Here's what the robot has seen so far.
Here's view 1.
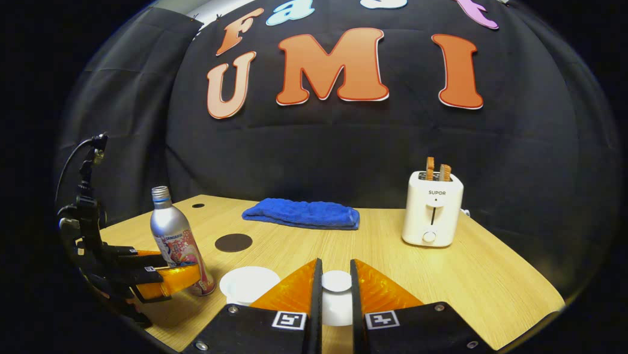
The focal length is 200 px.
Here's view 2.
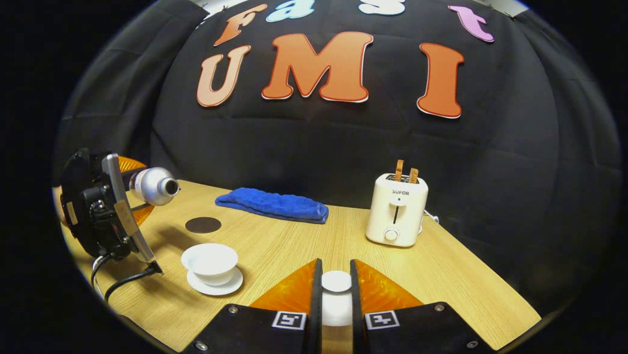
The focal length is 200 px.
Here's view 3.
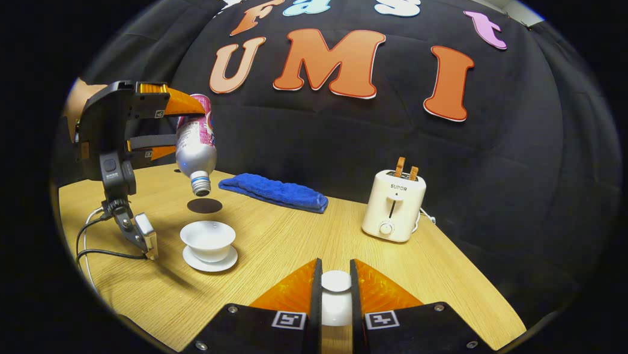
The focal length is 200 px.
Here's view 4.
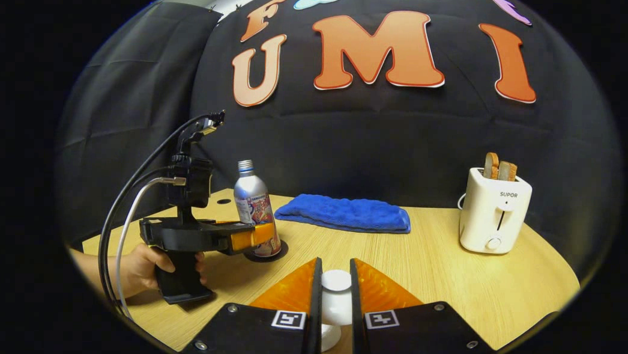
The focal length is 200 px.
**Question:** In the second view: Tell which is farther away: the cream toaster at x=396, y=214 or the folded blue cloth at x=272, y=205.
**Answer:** folded blue cloth

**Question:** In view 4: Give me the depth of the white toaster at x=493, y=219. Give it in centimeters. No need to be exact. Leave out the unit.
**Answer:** 23

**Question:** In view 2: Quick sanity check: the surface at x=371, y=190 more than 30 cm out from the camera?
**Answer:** yep

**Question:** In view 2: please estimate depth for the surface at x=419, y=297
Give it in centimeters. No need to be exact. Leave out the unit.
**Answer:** 21

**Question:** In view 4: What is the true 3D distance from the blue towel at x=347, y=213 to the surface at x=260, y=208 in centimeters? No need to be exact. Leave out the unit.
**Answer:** 26

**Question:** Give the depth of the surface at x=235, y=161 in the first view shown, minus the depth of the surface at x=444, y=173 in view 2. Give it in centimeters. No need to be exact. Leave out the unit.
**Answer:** 22

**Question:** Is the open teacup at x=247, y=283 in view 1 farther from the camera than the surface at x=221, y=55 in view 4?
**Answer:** nope

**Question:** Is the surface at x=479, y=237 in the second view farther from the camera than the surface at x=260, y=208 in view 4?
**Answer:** yep

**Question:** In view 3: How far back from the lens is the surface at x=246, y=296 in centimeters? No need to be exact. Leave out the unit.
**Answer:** 20

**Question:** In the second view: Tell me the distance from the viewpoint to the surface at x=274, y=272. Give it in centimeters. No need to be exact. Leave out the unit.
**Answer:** 30

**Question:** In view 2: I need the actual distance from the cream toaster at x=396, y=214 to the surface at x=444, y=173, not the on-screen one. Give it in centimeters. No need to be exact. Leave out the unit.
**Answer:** 30

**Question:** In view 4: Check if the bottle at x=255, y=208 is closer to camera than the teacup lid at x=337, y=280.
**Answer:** nope

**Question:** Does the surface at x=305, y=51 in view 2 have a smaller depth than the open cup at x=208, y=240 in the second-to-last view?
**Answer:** nope

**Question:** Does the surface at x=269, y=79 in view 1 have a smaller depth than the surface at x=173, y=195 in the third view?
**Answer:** nope

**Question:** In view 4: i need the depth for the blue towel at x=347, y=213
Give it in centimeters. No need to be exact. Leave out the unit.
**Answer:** 49

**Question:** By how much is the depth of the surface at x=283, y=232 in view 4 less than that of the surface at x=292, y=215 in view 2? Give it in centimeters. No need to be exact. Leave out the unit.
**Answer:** 8

